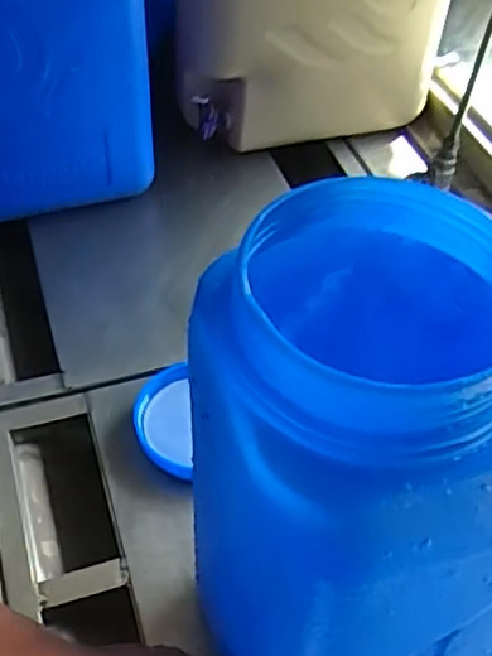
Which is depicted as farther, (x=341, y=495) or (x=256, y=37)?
(x=256, y=37)

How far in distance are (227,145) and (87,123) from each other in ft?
0.806

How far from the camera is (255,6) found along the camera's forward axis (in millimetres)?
836

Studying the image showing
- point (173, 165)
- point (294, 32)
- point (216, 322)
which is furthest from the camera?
point (173, 165)

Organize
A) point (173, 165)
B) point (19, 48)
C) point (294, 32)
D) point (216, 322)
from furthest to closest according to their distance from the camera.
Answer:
point (173, 165), point (294, 32), point (19, 48), point (216, 322)

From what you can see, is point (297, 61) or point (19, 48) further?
point (297, 61)

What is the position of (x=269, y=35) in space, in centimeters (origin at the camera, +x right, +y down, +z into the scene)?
(2.2, -31.2, 83.6)

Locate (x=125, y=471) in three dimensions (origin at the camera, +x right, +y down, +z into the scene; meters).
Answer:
(-0.112, 0.133, 0.688)

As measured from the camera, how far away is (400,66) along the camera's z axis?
0.904 meters

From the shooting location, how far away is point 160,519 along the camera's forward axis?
66.1 centimetres

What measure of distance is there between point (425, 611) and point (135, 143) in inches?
23.94

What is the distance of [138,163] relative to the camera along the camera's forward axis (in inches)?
32.74

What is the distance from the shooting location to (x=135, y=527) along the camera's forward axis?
647 mm

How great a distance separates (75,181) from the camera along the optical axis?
81.2cm

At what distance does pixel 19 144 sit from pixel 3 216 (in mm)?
109

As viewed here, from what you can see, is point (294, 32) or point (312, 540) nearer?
point (312, 540)

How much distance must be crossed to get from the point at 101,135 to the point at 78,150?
1.11 inches

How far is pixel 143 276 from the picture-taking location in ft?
2.774

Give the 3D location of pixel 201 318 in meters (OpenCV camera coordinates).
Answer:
(-0.021, -0.004, 0.336)

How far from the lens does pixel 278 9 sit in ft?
2.679

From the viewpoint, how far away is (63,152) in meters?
0.777

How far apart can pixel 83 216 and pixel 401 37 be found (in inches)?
16.22

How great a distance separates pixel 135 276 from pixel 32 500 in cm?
27.8
